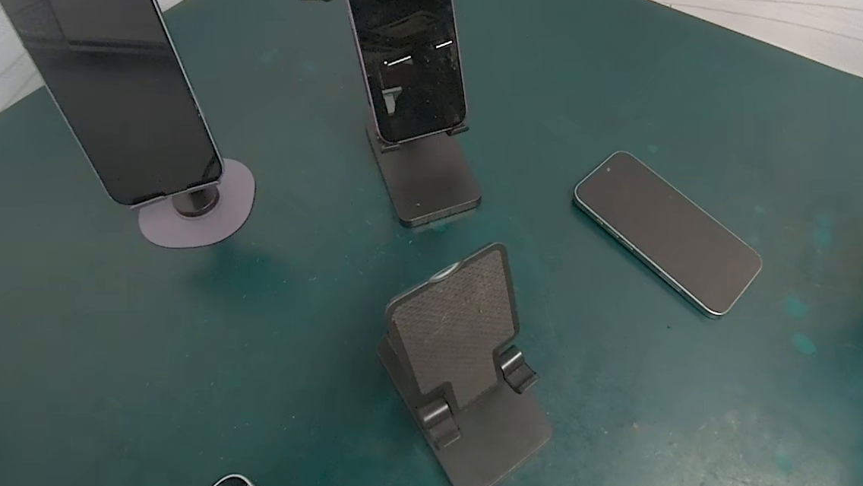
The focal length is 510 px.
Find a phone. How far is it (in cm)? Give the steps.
Location: (627, 198)
Edges: (592, 171), (743, 292)
Size in the image = sqrt((743 - 592)^2 + (292 - 171)^2) = 193 px
Actual size ≈ 14.7 cm
Distance = focal length * actual size / size in the image = 510 * 14.7 / 193 = 38.8 cm
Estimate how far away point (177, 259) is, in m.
0.379
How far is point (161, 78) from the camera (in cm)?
31.6
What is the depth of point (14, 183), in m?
0.406
